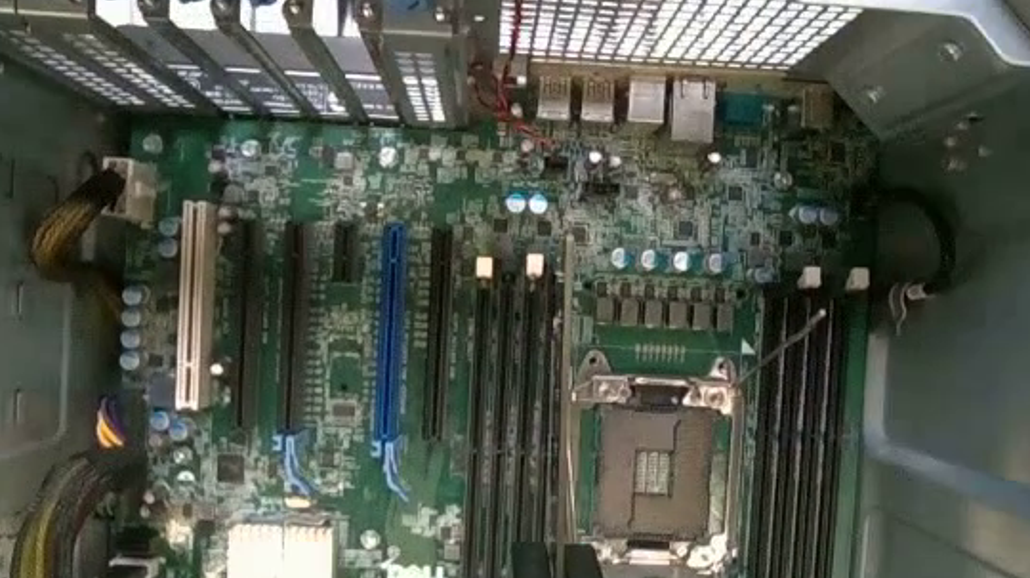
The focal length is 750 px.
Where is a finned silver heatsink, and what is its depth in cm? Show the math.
Position in the image: (279, 573)
Edges: (227, 574), (334, 574)
Size in the image = 334 - 227 = 107 px
Actual size ≈ 4.6 cm
Depth = focal length × actual size / size in the image = 750 × 4.6 / 107 = 32.2 cm
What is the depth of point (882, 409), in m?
0.319
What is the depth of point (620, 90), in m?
0.307
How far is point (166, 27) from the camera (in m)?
0.217
